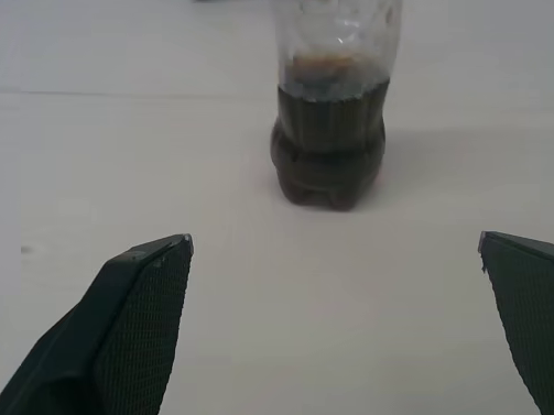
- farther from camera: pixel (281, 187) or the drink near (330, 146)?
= pixel (281, 187)
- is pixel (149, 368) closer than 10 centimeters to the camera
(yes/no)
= Yes
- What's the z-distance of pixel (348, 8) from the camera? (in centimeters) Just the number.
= 17.8
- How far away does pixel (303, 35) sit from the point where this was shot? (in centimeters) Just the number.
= 18.1
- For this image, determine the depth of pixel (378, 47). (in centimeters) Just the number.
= 19.0
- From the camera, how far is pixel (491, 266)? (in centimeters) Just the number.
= 9.5
